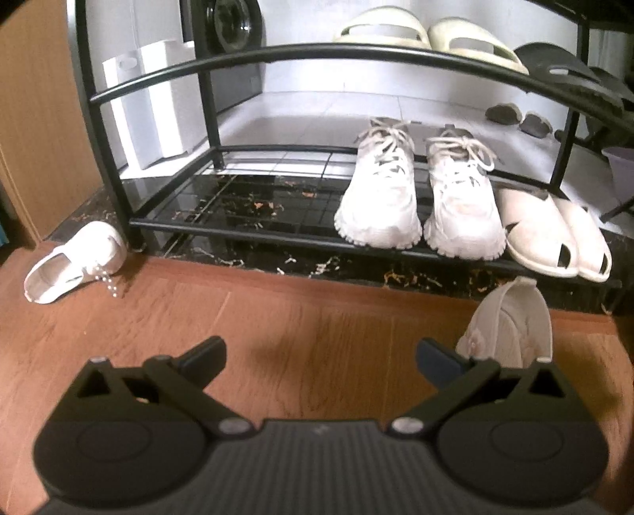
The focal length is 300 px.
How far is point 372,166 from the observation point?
33.7 centimetres

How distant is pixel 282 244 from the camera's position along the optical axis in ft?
1.14

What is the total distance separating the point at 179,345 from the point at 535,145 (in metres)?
1.33

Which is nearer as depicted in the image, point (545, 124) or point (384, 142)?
point (384, 142)

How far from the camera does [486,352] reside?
0.19 m

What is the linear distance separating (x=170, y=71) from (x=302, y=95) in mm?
1339

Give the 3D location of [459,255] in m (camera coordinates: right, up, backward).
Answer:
(0.148, 0.015, -0.285)

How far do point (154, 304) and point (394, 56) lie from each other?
387 mm

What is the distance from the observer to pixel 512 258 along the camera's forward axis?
0.995 ft

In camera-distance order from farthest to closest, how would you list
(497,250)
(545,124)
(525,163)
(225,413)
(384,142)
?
(545,124) → (525,163) → (384,142) → (497,250) → (225,413)

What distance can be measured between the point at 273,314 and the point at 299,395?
0.10 meters

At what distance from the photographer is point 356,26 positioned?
0.22 m

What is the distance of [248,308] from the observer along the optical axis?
13.26 inches

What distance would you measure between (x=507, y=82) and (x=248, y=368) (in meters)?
0.36

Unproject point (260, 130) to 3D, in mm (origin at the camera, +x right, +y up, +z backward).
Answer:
(-196, 458, -880)

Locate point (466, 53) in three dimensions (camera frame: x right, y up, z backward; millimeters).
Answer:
(135, 197, -188)

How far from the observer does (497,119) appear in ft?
3.51

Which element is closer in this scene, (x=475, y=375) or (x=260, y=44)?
(x=475, y=375)

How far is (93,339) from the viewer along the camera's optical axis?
11.65 inches

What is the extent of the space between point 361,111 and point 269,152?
0.56m

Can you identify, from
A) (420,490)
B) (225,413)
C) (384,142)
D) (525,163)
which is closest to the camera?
(420,490)

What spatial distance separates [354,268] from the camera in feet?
1.25

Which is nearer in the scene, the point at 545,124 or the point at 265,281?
the point at 265,281
